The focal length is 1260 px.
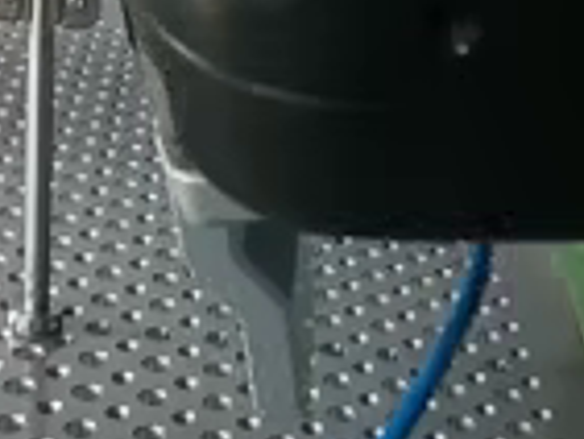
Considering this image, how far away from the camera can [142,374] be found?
0.409m

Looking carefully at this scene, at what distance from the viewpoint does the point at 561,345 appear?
46.3 cm

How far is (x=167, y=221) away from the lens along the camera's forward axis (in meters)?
0.515

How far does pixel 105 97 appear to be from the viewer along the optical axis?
0.629 m

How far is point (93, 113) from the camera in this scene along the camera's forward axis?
608mm

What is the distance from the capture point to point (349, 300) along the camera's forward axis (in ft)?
1.552

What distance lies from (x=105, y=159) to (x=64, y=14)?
0.183m

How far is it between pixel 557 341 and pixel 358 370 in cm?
8.4

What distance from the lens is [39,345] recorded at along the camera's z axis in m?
0.417

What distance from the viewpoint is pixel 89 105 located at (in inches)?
24.21

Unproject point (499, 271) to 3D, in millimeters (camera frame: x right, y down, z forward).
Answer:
(85, 21, 513)

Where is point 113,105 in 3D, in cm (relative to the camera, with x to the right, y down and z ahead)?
(-8.4, -5.3, 61.9)

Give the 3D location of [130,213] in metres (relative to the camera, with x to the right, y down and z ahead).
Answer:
(-0.064, -0.002, 0.518)

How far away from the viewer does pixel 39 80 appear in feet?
1.283
